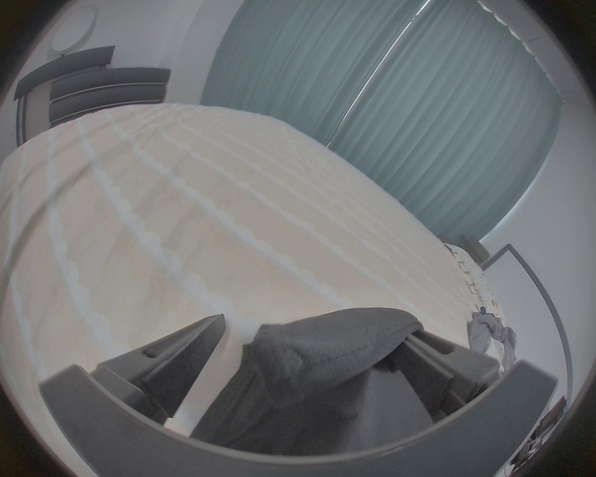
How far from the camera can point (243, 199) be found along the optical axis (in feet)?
0.673

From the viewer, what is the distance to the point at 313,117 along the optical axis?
3.796ft

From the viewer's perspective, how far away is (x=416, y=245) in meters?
0.481

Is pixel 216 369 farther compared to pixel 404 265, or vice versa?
pixel 404 265

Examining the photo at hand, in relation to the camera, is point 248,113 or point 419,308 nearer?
point 419,308

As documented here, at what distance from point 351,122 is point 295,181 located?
3.883 ft

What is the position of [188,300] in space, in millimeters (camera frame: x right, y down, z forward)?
(-80, 45, 100)

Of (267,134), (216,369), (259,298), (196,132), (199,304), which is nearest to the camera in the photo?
(216,369)

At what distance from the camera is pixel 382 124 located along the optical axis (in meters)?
0.996

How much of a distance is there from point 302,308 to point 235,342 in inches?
2.63

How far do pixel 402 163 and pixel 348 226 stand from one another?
1226mm

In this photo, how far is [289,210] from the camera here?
24.0 centimetres

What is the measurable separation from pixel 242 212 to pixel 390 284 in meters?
0.252

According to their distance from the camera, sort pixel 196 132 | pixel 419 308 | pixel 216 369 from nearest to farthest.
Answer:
pixel 216 369 → pixel 419 308 → pixel 196 132

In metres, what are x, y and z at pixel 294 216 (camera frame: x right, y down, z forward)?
(-0.005, -0.032, 0.235)

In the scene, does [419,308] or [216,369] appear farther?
[419,308]

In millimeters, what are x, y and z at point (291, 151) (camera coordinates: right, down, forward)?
(-18, -285, 487)

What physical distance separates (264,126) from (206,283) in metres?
0.699

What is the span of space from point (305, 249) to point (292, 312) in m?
0.083

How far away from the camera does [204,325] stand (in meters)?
0.072

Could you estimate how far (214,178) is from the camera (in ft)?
0.677

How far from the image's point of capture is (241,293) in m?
0.125

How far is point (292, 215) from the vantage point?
0.768 feet
